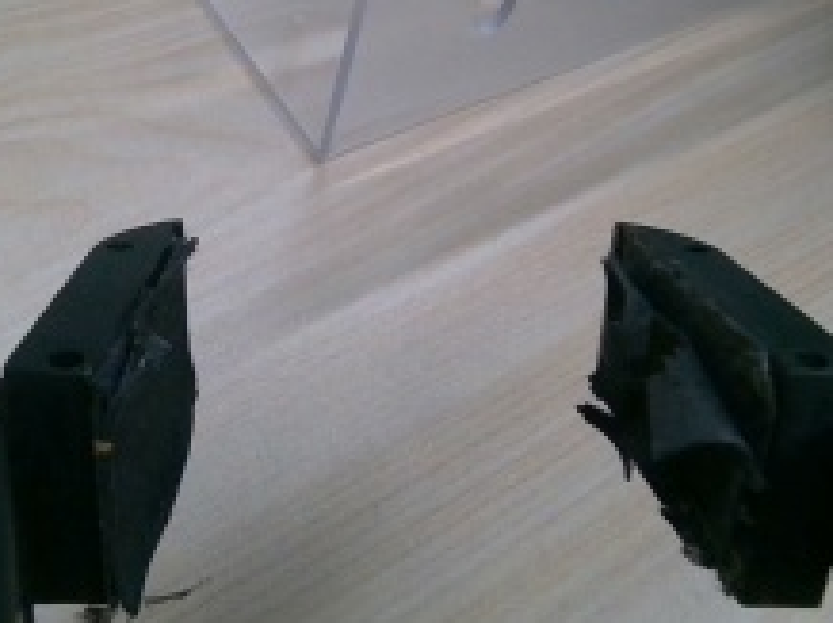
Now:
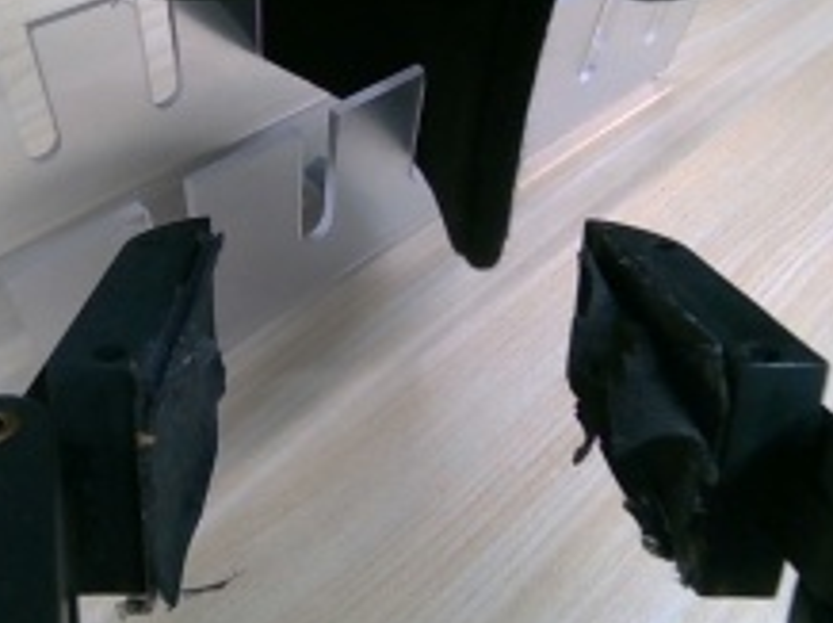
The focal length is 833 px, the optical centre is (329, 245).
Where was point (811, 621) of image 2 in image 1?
on the gripper
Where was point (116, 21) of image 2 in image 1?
out of view
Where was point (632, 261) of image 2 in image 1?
on the gripper
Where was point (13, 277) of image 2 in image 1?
out of view
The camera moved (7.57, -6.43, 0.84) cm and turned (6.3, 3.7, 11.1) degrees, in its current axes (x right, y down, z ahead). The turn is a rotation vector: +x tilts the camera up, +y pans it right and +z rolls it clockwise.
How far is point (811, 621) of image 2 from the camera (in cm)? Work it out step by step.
Match in image 1: it moves with the camera, so can't triangulate
Depth ~ 7.0 cm
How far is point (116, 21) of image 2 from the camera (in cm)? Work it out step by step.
Match in image 1: out of view, so can't triangulate
Depth ~ 20.6 cm
